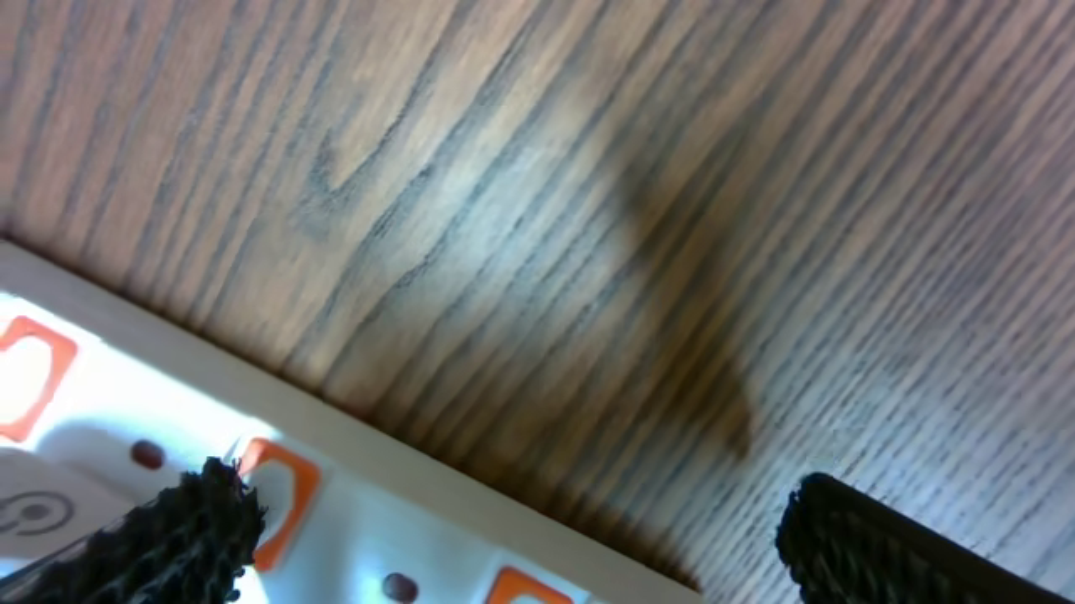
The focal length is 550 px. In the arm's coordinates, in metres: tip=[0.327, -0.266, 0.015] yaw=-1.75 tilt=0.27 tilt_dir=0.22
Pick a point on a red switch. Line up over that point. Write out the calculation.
Red switch: pixel (277, 479)
Spot straight below the gripper: (544, 441)
Gap right in the image ≈ -0.049 m
Gap up in the image ≈ -0.002 m
Image right, in the arm's axes = (cos(yaw), sin(yaw)) = (cos(-1.75), sin(-1.75)) = (-0.178, -0.984)
Image up, in the arm's axes = (-sin(yaw), cos(yaw)) = (0.984, -0.178)
Move = gap right × image right + gap up × image up = -0.049 × (-0.178, -0.984) + (-0.002) × (0.984, -0.178) = (0.007, 0.049) m
Goal = tip + move = (0.327, -0.266) + (0.007, 0.049) = (0.334, -0.217) m
Length of the move = √(0.007² + 0.049²) = 0.049 m
Lined up already (within 0.02 m)? 0.049 ≥ 0.02, so no
